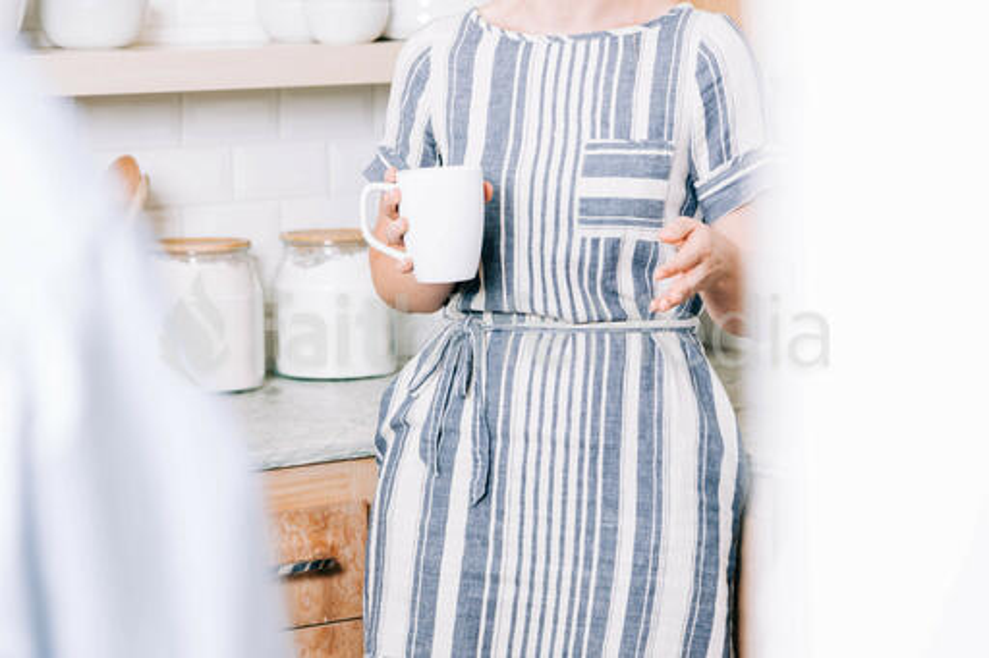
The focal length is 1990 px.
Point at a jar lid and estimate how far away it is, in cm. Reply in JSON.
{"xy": [203, 246], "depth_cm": 238.5}
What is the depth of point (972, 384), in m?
1.159
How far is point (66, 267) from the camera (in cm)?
106.6
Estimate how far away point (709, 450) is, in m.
1.908
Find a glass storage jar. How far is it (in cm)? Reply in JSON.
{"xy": [213, 311], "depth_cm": 240.2}
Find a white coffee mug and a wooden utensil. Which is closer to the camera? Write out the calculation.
White coffee mug: at (437, 220), depth ~ 177.6 cm
Wooden utensil: at (130, 184), depth ~ 236.2 cm
Comparison: 177.6 < 236.2
Closer: white coffee mug
